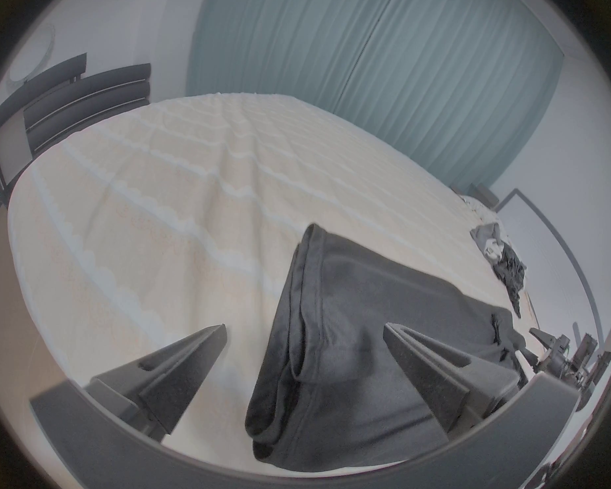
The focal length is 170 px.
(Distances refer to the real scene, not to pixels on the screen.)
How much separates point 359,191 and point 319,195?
0.348 ft

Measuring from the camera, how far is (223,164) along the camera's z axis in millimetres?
202

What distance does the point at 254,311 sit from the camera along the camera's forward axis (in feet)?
0.377

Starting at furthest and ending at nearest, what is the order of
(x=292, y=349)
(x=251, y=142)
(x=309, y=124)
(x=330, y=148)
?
(x=309, y=124), (x=330, y=148), (x=251, y=142), (x=292, y=349)

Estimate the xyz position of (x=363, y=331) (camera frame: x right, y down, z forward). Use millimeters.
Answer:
(48, 71, 127)

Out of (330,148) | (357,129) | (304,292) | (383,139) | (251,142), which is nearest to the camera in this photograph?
(304,292)

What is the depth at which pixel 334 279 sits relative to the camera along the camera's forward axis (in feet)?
0.494

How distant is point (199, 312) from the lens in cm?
9.8

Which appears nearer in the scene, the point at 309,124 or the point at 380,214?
the point at 380,214

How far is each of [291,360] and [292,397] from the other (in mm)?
23

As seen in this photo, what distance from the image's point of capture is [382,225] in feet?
0.856

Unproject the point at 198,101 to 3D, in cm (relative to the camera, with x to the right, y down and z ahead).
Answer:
(-30.9, -41.6, 35.2)

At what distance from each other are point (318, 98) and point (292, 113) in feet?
3.320

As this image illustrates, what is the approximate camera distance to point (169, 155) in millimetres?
179

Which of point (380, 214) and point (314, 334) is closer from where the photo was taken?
point (314, 334)

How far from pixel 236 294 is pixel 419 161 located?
182.5 centimetres

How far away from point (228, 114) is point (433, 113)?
5.361ft

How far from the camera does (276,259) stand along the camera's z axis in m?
0.152

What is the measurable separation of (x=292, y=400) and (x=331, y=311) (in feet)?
0.230

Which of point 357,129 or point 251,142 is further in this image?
point 357,129

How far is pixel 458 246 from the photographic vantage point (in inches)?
14.55

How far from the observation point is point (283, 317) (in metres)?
0.116

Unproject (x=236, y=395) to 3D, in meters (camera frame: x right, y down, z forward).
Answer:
(-0.041, 0.090, 0.076)
